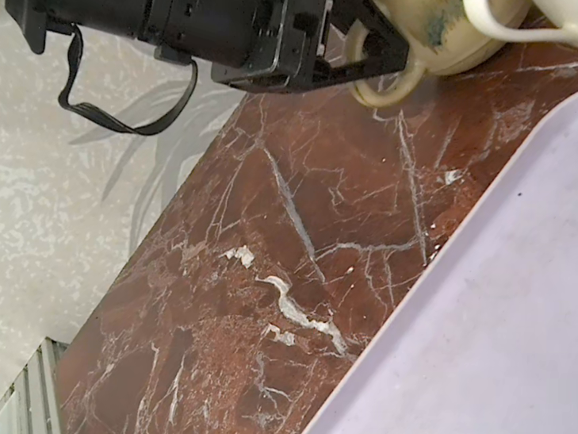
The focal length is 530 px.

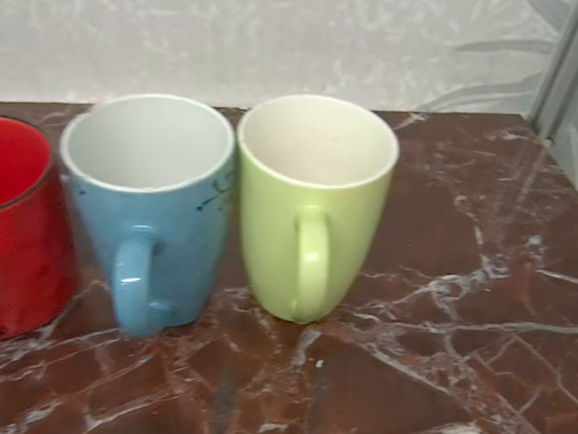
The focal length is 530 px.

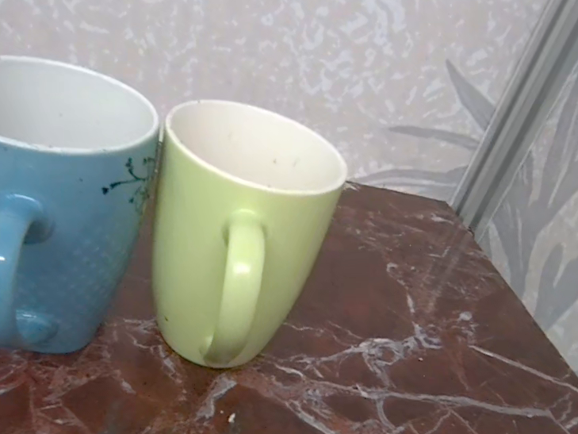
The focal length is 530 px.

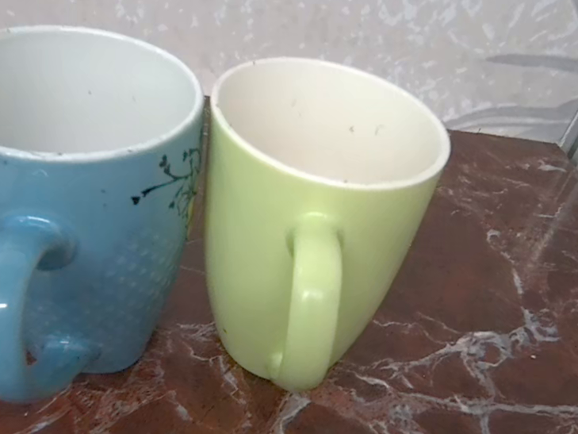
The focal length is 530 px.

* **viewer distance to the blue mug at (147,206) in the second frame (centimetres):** 23.9
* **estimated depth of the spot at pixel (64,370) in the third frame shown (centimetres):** 23.5
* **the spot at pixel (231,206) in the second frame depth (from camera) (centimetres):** 27.9
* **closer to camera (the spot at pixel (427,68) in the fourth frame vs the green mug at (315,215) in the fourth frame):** green mug at (315,215) in the fourth frame
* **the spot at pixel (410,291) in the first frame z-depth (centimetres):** 27.5
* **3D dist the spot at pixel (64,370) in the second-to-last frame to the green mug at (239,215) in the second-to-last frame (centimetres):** 11.0
